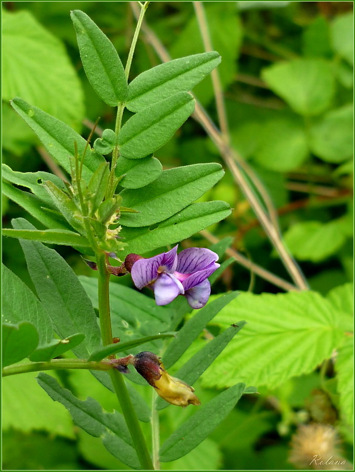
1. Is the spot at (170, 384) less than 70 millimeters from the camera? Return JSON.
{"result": false}
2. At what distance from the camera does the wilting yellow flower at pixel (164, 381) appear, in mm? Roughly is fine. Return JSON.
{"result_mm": 130}
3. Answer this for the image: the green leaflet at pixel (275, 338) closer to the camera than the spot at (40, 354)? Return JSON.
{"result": false}
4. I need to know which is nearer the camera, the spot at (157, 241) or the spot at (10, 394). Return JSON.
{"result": "spot at (157, 241)"}
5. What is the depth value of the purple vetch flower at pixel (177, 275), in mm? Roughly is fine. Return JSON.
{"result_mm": 129}
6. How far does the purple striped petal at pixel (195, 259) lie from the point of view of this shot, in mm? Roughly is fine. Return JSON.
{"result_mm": 129}
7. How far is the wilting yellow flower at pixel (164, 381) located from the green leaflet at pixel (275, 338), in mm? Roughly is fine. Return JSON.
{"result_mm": 81}
